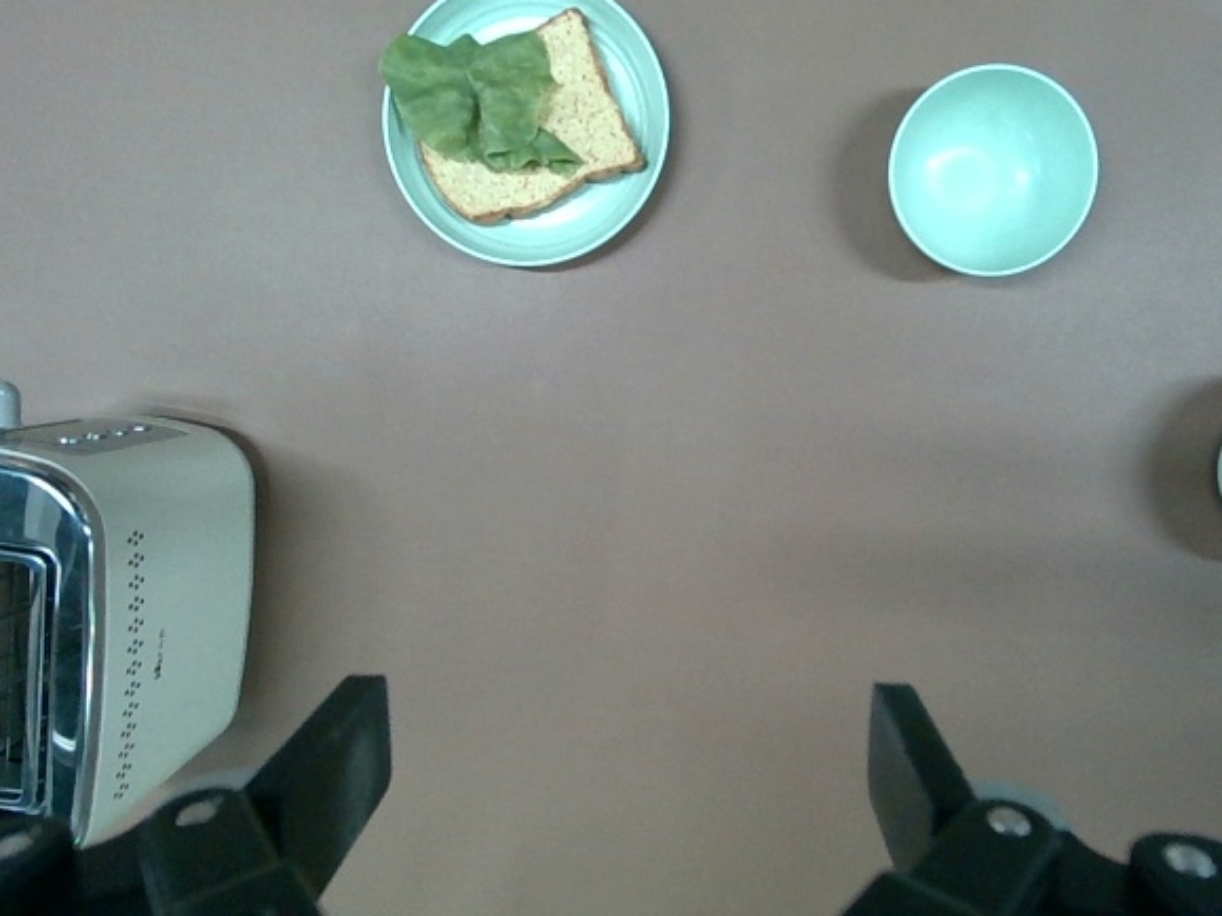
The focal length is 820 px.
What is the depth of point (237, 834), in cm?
10.0
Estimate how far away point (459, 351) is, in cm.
60.5
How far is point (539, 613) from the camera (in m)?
0.622
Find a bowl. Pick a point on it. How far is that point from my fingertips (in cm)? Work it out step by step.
Where the fingertips would meet: pixel (630, 727), depth: about 16.4 cm
Bowl: pixel (993, 167), depth: about 56.8 cm
Ahead = object depth - fingertip depth = 56.8 - 16.4 = 40.4 cm
Right of the fingertips: about 22.7 cm
Down from the fingertips: about -23.7 cm
Distance = sqrt(ahead^2 + right^2 + down^2) = sqrt(40.4^2 + 22.7^2 + (-23.7)^2) = 52.0 cm
